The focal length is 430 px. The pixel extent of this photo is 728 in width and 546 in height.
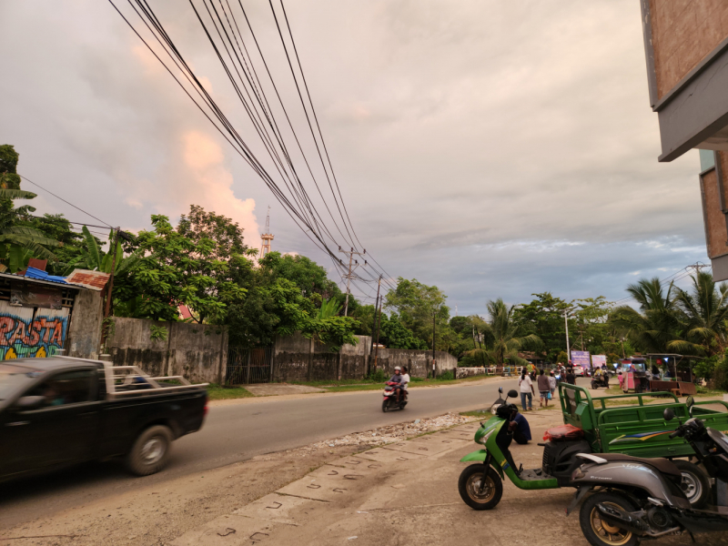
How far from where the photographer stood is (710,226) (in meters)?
8.91

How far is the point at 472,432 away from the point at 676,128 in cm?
742

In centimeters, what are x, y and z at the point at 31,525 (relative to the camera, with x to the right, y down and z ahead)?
(-335, 254, 430)

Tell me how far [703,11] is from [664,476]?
5934 mm

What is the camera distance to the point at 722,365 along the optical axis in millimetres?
20266

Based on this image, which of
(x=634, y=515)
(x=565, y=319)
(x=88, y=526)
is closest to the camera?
(x=634, y=515)

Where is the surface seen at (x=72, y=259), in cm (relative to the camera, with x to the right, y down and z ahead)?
(-1231, -56, 1803)

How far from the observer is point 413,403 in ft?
55.0

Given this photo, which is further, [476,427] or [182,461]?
[476,427]

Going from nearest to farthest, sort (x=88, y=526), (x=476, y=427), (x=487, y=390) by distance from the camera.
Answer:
1. (x=88, y=526)
2. (x=476, y=427)
3. (x=487, y=390)

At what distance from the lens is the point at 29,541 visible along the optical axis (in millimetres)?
3953

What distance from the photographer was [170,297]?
1806 centimetres

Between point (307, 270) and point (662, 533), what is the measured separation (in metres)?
37.8

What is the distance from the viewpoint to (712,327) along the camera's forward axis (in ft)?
80.4

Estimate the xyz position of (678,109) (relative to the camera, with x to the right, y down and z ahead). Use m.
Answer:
(4.44, -2.31, 6.04)

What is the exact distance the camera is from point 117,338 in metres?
16.5

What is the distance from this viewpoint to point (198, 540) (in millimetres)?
4023

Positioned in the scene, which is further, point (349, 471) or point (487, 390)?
point (487, 390)

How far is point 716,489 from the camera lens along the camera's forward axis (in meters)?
3.95

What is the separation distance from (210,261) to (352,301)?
27.9 meters

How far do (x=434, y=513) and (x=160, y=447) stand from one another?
4.02 m

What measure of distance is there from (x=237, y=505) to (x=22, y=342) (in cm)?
1270

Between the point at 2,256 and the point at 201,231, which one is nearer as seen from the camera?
the point at 2,256
